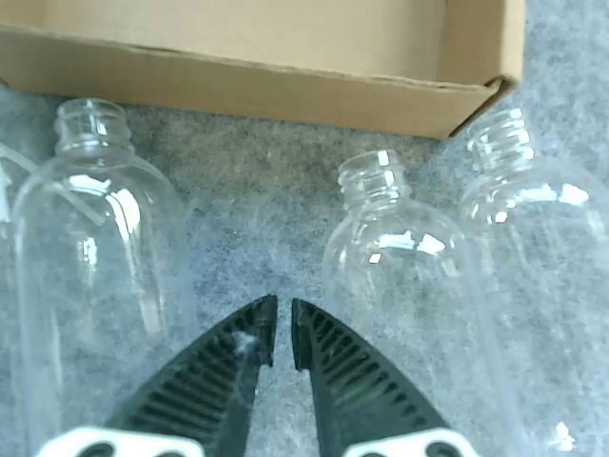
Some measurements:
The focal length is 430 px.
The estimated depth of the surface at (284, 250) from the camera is 14.0 centimeters.
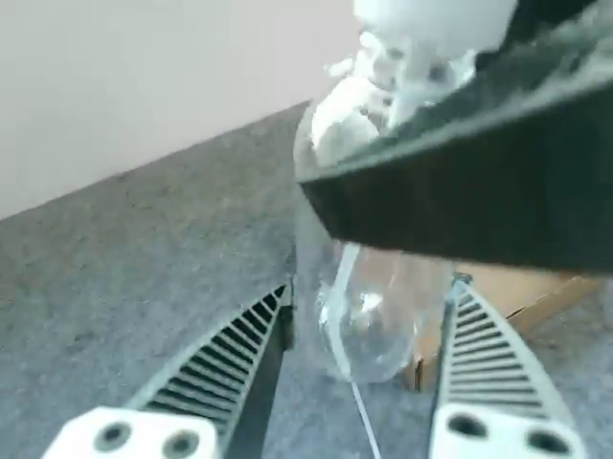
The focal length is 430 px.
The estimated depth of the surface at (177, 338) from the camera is 30.8 centimeters.
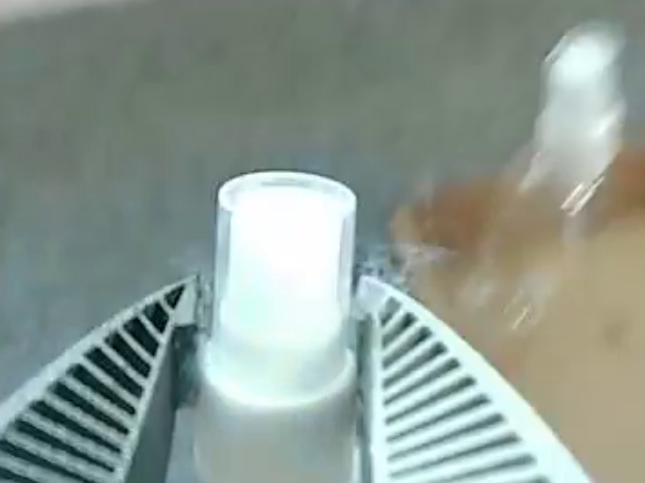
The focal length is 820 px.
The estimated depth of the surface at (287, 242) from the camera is 11.2 centimeters.
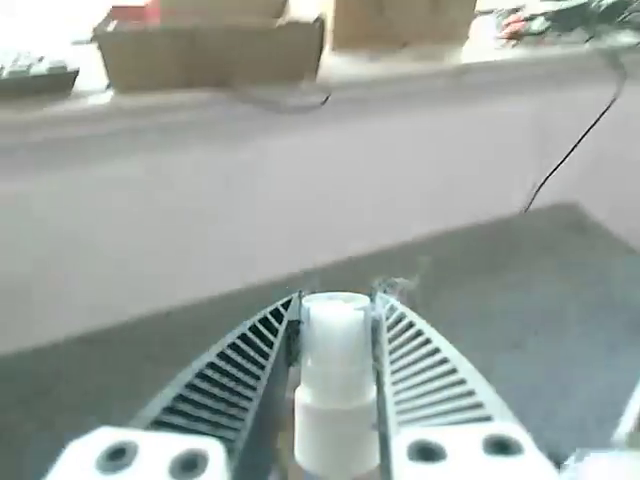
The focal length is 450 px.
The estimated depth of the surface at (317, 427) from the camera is 12.5 centimeters.
